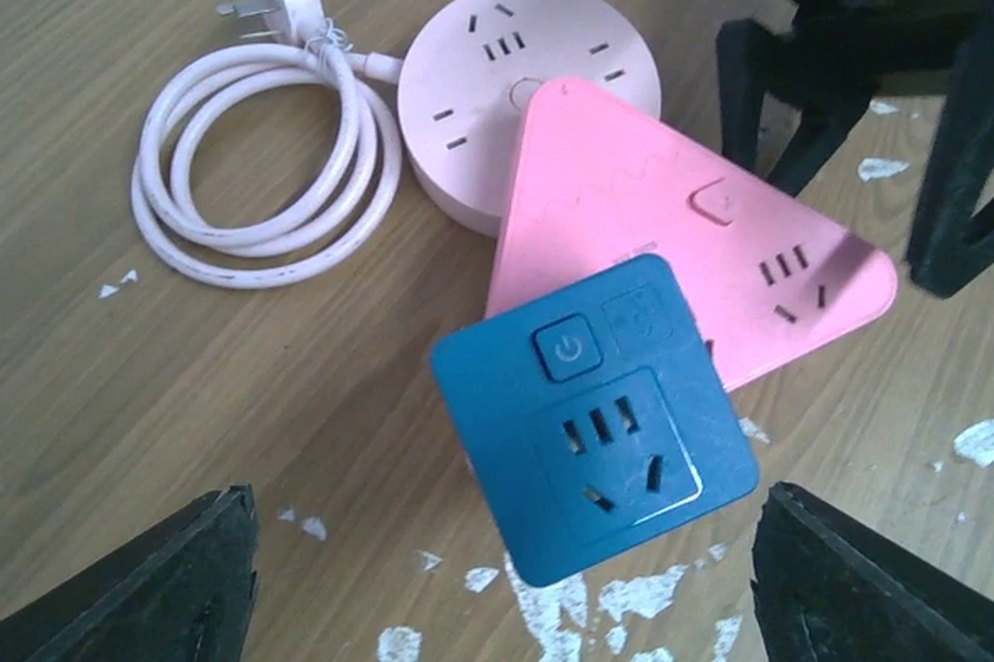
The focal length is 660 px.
Which fits the blank to make this true, closer to or farther from: 'the socket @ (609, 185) is ___ the camera than the blue plug'?
farther from
Pulled directly away from the camera, would the round pink power strip lead the way ahead of the blue plug?
yes
If you crop this photo a little at a time from the bottom edge, which of the round pink power strip or the socket gets cut off first?
the socket
